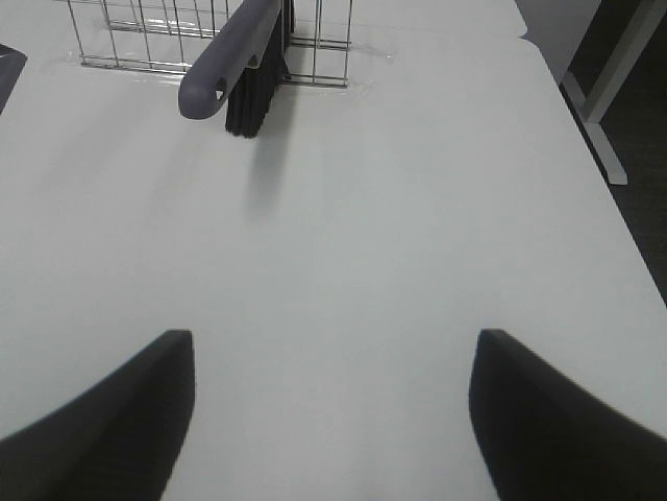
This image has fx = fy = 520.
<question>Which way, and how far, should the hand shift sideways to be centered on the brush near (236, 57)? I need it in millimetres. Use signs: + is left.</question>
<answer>65</answer>
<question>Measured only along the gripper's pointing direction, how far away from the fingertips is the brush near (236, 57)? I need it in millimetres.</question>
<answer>303</answer>
